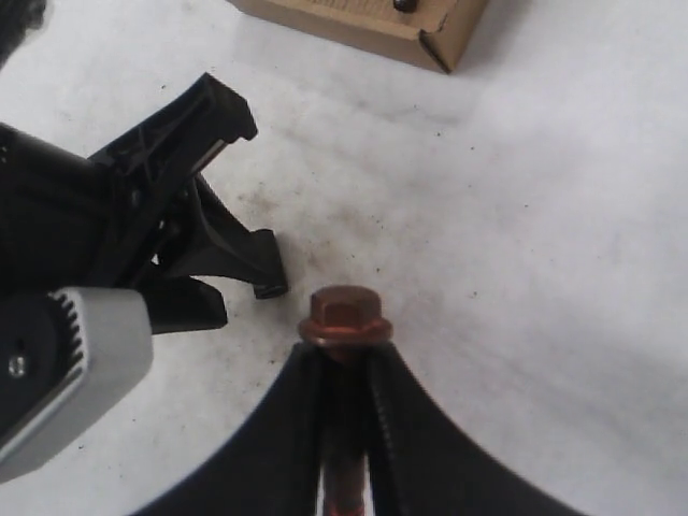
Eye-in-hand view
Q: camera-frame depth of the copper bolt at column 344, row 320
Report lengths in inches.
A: 4.1 in
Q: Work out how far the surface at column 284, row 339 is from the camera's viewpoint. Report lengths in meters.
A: 0.277 m
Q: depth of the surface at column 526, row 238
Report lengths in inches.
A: 9.0 in
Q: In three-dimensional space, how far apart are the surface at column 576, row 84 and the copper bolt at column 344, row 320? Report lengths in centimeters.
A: 18.2 cm
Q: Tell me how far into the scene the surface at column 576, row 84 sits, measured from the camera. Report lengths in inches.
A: 9.1 in
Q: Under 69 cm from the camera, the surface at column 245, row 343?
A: Yes
